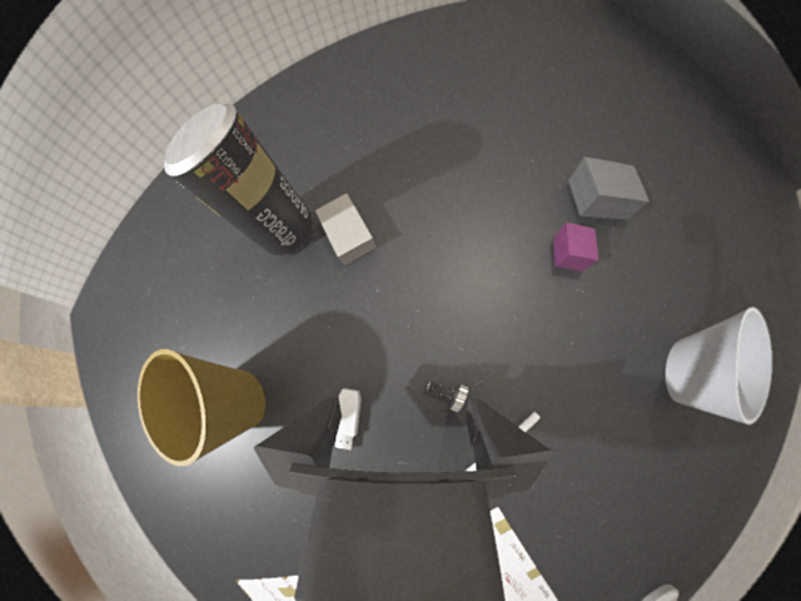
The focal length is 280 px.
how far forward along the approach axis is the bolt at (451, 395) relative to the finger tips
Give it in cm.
2.2 centimetres.

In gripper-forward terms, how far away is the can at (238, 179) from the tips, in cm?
2.7 centimetres.

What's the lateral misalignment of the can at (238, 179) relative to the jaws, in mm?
94 millimetres left.

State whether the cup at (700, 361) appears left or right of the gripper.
Right.

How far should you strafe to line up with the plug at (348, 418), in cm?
4.0 centimetres left.

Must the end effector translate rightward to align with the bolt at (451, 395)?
Yes.

